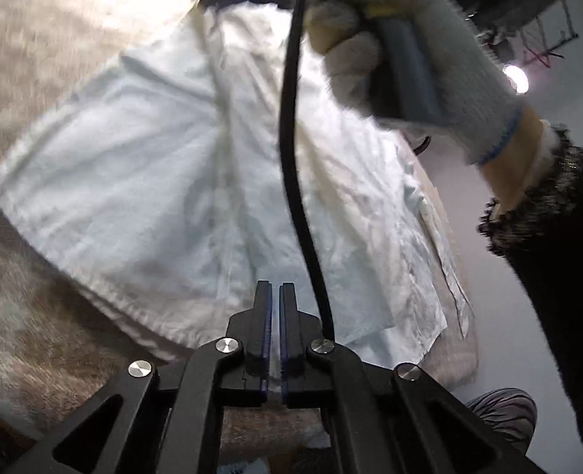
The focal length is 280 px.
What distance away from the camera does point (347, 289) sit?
192 millimetres

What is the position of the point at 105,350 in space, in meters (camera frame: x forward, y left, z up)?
(0.102, 0.086, -0.055)

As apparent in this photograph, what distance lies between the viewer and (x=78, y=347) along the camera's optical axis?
94mm

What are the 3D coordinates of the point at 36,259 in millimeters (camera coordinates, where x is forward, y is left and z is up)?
(91, 120, -13)

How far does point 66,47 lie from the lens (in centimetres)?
12.1

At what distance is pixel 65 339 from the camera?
0.298 feet

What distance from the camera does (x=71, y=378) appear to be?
3.35 inches

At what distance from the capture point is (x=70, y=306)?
97mm

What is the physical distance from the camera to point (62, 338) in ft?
0.294

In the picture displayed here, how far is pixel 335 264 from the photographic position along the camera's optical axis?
0.646 feet
